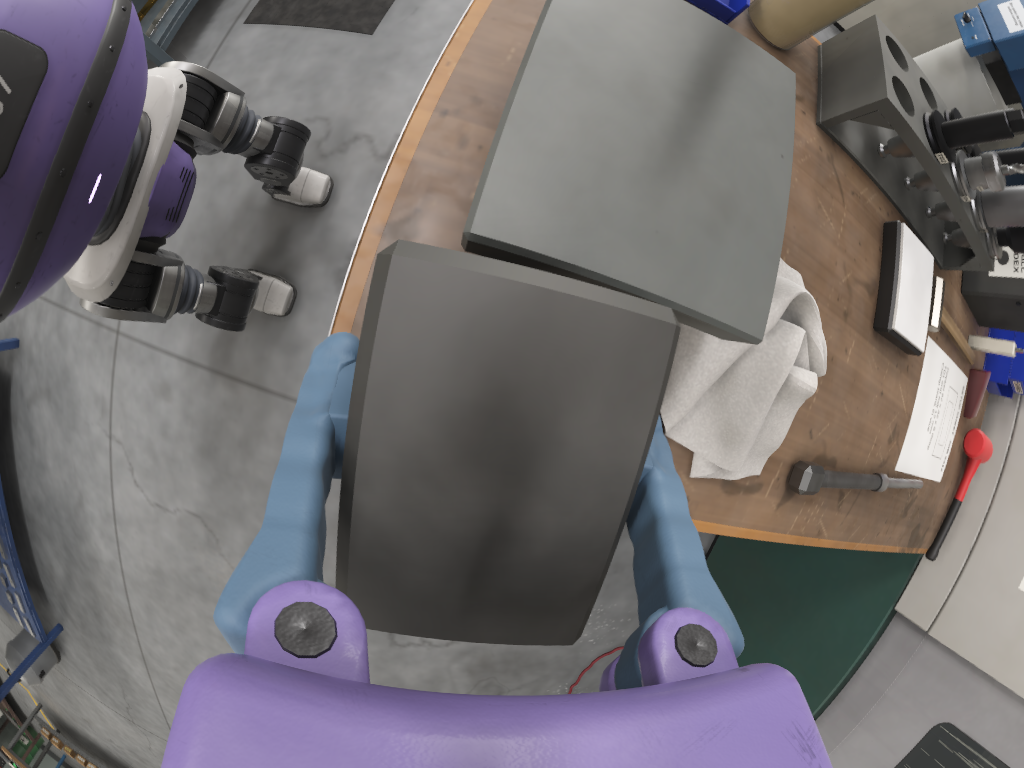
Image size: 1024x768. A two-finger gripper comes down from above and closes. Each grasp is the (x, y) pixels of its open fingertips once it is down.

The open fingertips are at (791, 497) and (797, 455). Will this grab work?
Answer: Yes

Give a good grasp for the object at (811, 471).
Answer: [[792, 494], [808, 455]]

